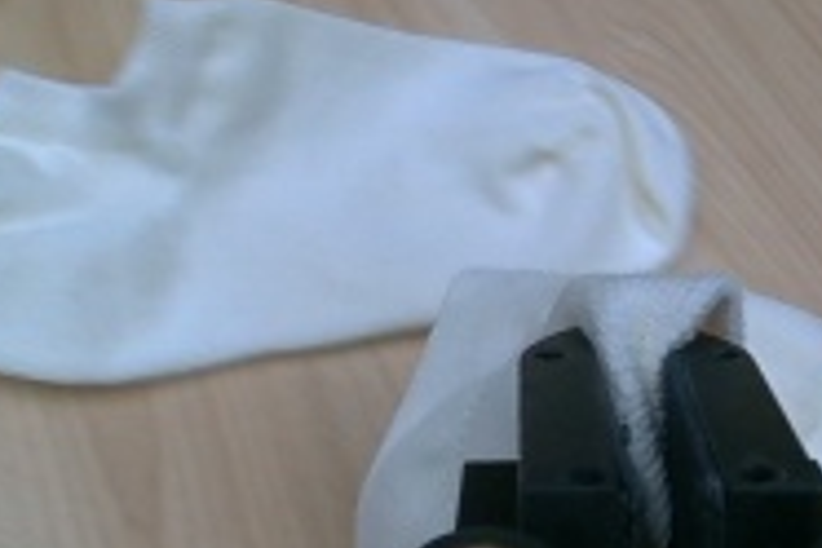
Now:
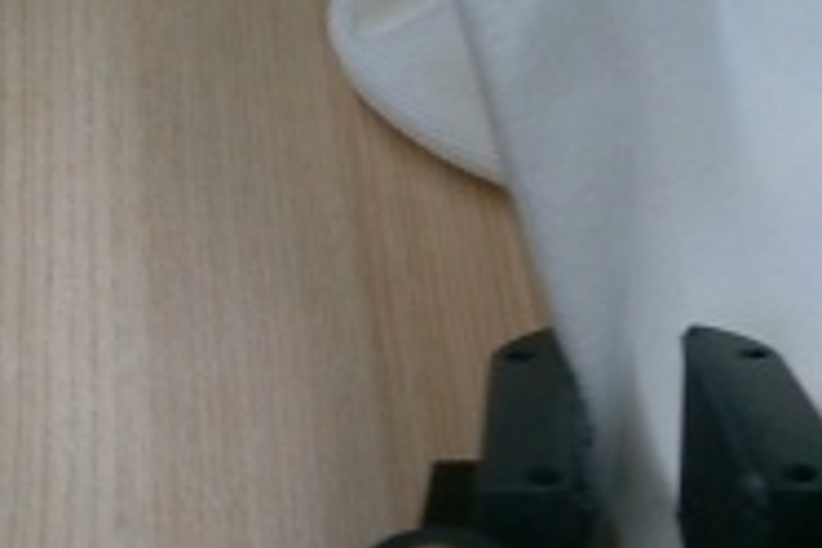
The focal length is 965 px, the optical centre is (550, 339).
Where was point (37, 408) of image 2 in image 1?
out of view
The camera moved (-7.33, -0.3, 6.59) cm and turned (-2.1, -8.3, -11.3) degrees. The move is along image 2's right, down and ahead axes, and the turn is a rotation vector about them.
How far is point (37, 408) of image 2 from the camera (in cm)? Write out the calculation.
Same point in image 1: out of view, so can't triangulate
Depth ≈ 11.5 cm
